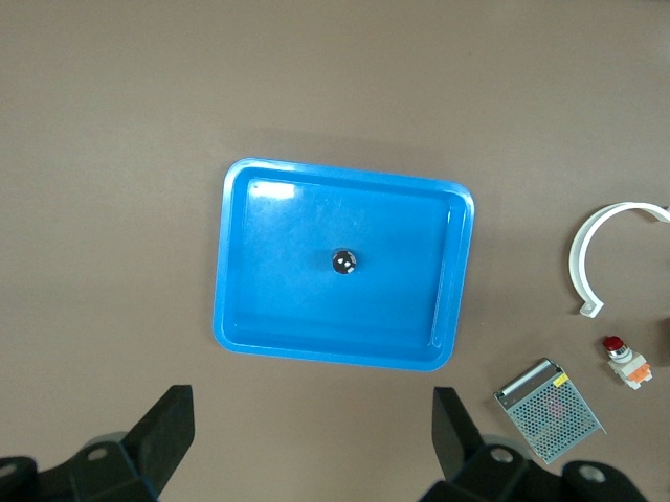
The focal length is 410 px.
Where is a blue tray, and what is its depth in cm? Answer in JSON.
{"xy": [236, 272], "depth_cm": 56.3}
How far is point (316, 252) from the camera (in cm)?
57.2
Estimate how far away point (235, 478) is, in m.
0.612
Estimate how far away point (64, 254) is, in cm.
55.9
